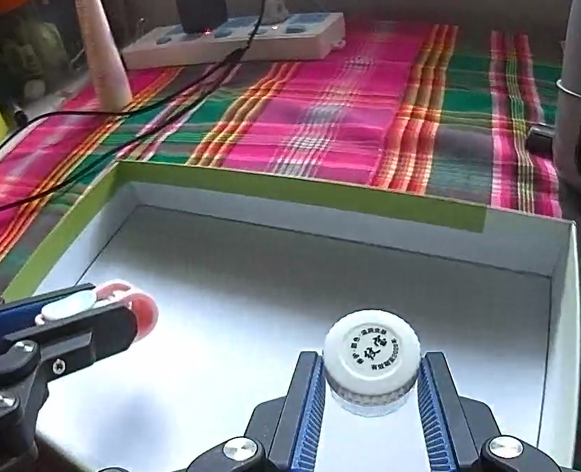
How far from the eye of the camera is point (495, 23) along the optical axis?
413 mm

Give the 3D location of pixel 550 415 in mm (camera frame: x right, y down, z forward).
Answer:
(86, 62, 119)

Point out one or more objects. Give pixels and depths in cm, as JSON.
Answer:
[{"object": "white power strip", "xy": [236, 41], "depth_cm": 39.9}, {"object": "pale tube", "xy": [102, 44], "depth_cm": 34.5}, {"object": "small white-capped jar", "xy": [372, 355], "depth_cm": 11.2}]

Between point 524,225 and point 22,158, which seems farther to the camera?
point 22,158

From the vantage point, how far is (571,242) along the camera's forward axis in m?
0.143

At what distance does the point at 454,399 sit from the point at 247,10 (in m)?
0.573

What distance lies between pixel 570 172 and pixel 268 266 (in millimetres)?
164

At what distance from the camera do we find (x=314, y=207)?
0.667 feet

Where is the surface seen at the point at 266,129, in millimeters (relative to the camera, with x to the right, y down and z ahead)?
(-18, -74, 299)

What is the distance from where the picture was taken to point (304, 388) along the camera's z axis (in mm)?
101

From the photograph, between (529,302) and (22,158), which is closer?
(529,302)

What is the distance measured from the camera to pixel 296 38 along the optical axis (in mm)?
372

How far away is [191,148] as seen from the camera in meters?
0.302

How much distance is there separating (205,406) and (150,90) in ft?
1.134

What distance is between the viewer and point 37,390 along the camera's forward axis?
0.101 m

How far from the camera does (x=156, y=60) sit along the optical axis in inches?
17.78

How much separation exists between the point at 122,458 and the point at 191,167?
0.142m

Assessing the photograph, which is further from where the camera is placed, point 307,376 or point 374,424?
point 374,424
